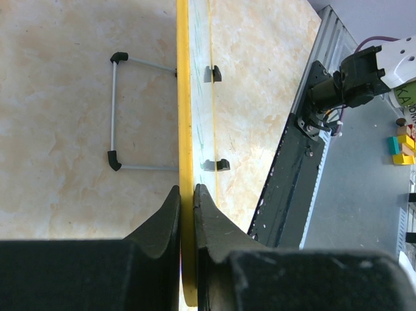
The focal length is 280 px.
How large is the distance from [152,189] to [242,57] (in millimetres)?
306

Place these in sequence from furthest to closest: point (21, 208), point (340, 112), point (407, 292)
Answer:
1. point (340, 112)
2. point (21, 208)
3. point (407, 292)

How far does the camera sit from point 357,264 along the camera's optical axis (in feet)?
0.135

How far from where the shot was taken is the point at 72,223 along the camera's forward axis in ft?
0.991

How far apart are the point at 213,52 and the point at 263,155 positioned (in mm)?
200

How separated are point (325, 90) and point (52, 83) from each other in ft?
1.642

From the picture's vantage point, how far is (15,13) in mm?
303

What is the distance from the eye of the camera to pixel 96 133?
1.103 ft

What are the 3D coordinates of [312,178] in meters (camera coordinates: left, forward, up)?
(-0.210, 0.582, -0.048)

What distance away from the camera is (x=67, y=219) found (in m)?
0.300

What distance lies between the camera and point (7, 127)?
0.918 ft

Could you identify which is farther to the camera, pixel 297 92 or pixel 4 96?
pixel 297 92

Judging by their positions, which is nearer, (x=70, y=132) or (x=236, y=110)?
(x=70, y=132)

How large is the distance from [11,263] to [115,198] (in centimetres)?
31.0

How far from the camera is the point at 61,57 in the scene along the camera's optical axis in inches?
12.82

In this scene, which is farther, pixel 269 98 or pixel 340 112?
pixel 340 112

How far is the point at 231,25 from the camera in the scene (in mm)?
521

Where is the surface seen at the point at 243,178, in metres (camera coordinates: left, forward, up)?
(-0.059, 0.474, -0.040)

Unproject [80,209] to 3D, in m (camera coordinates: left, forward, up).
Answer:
(0.146, 0.310, -0.062)

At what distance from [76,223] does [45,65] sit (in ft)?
0.613

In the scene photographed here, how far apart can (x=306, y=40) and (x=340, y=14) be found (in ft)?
0.643

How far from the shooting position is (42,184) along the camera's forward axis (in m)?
0.291

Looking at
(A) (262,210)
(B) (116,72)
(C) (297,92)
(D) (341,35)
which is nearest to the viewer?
(B) (116,72)
